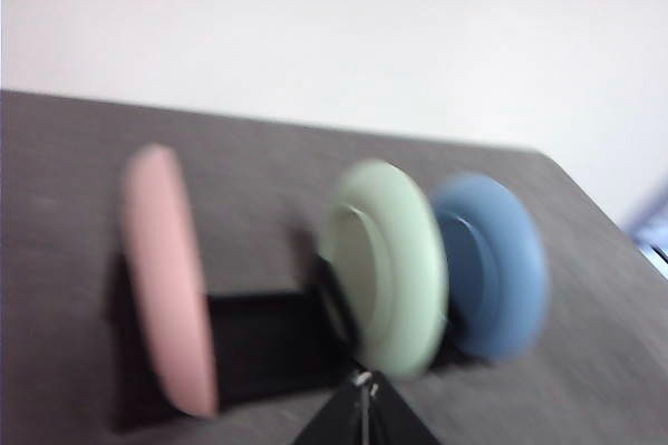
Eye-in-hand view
[request] distance from fingertips to the blue plate at (499, 282)?
[reply] Distance from the fingertips to the blue plate at (499, 282): 34.9 cm.
